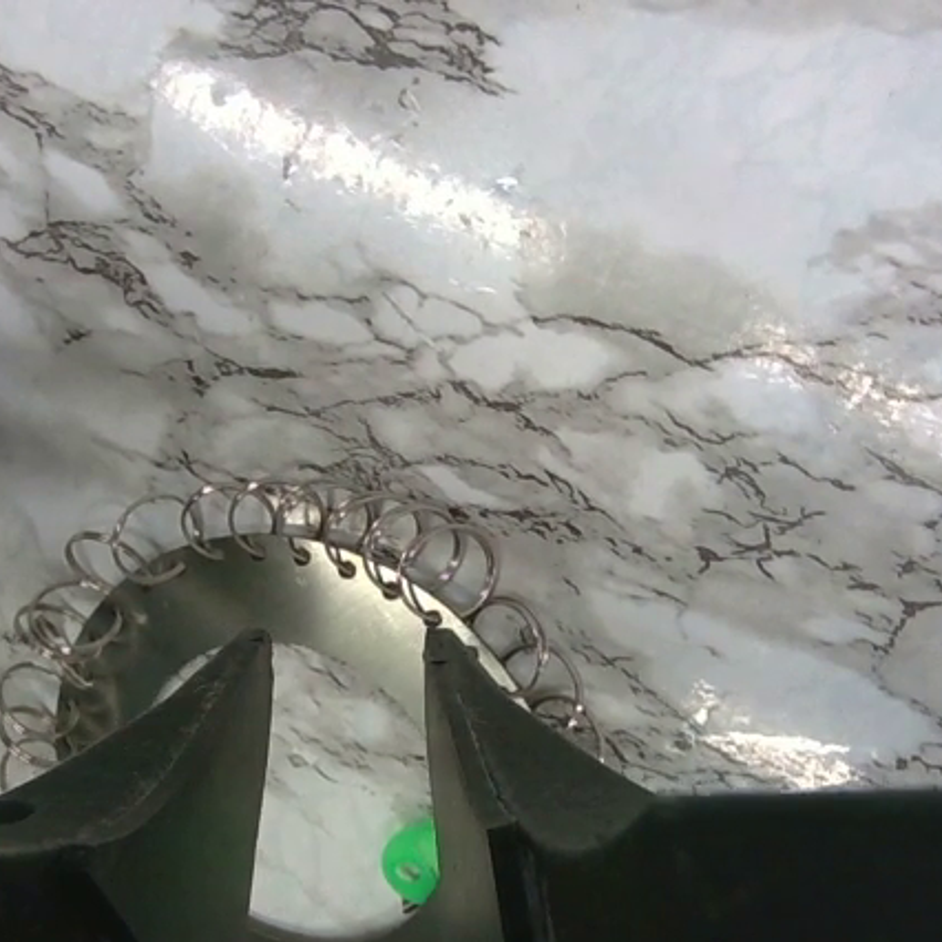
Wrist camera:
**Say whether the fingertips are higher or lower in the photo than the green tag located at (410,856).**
The fingertips are higher in the photo.

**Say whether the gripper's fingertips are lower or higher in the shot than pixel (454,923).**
In the shot, the gripper's fingertips appear higher than pixel (454,923).

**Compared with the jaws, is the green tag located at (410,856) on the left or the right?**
Right, judging by the image.

